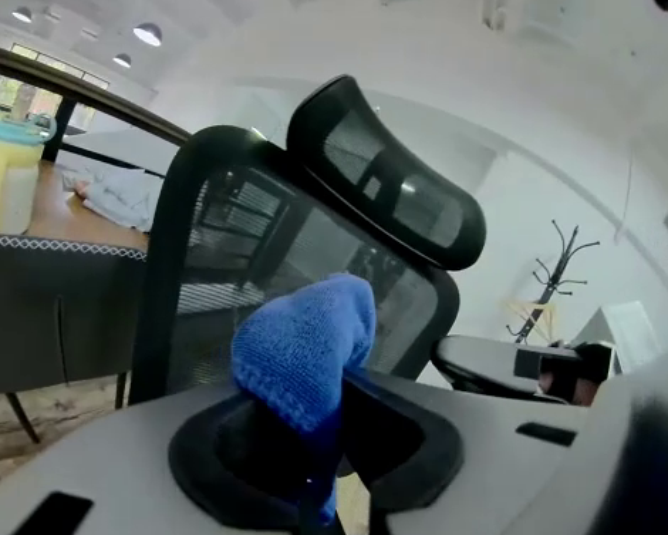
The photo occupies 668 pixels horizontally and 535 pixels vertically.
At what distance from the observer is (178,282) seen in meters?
0.19

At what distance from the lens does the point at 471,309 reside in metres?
1.27

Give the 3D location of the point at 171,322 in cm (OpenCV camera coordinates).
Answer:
(-17.7, 6.2, 19.4)

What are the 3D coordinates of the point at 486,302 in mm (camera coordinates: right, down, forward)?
(976, 220, 1235)

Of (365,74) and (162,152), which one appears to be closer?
(162,152)

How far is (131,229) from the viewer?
0.36 metres

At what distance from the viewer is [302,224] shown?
252 millimetres

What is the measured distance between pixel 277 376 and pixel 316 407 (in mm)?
20

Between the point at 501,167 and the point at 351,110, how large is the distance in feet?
5.51

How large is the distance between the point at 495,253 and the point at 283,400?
61.95 inches

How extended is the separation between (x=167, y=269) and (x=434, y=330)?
17.89 inches

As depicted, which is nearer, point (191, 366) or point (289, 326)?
point (289, 326)

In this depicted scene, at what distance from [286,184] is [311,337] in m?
0.20

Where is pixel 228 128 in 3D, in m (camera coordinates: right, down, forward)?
(-0.109, -0.149, 0.188)

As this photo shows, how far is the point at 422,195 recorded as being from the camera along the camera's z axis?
32.7 centimetres

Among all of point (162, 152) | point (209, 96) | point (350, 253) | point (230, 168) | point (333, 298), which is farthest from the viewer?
point (209, 96)

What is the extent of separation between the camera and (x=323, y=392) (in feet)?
0.24

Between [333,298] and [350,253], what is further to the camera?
[350,253]

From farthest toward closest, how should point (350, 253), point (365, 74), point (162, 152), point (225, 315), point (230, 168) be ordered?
point (365, 74) → point (162, 152) → point (350, 253) → point (225, 315) → point (230, 168)

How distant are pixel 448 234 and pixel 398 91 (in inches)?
69.62

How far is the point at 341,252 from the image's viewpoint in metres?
0.29

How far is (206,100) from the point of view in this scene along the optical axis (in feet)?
8.44

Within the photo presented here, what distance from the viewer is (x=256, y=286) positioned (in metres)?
0.24
